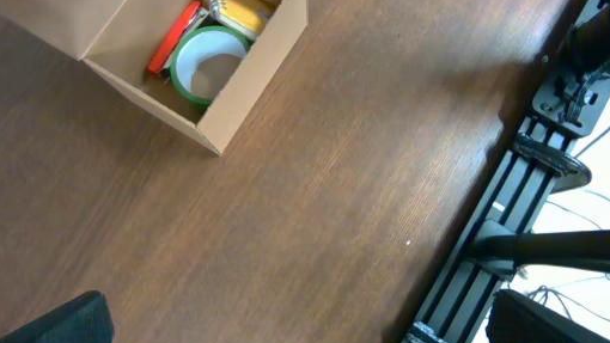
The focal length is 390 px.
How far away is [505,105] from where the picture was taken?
1.477 ft

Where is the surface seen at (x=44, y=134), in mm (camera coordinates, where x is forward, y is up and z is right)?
(451, 43, -305)

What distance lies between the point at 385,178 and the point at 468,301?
5.97 inches

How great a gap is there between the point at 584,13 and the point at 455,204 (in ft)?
0.878

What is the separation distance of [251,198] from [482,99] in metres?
0.291

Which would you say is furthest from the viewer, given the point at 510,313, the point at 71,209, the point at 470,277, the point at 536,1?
the point at 536,1

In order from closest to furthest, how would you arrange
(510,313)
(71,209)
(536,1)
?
1. (510,313)
2. (71,209)
3. (536,1)

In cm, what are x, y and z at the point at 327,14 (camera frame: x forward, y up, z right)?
(47.4, 19.1, 2.7)

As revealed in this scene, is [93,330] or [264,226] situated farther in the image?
[264,226]

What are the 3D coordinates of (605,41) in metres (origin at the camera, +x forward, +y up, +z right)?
(0.383, 0.130, 0.299)

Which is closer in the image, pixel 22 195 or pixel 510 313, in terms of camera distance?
pixel 510 313

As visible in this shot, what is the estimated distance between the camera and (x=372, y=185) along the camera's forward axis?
43.5 centimetres

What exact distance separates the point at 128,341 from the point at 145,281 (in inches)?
2.49

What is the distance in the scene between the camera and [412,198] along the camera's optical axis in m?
0.432

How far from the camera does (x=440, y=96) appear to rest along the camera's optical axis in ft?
1.488

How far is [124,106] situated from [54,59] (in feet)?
0.367

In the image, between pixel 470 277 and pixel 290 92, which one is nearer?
pixel 470 277

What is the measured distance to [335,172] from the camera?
1.437 feet

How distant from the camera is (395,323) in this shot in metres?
0.408

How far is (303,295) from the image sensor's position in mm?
414

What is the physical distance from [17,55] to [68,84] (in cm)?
7.9

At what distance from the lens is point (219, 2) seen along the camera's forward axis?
41.7 centimetres

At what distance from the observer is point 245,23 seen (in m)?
0.411
